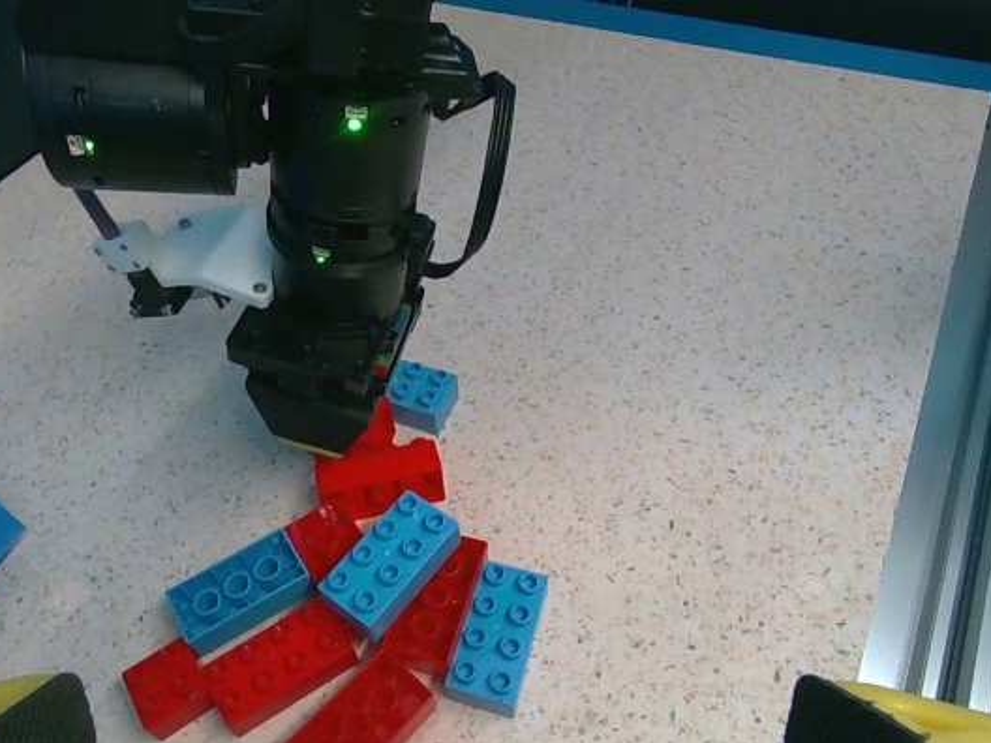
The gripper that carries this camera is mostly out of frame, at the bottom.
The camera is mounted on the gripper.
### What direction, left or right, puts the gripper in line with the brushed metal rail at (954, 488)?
To grasp the brushed metal rail at (954, 488), the jaws have to slide right.

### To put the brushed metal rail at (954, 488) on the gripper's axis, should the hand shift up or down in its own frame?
For pointing at the brushed metal rail at (954, 488), the required vertical shift in the gripper's own frame is down.

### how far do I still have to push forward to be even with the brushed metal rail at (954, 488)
Measured along the approach axis, the fingertips are short of the brushed metal rail at (954, 488) by 26.2 centimeters.

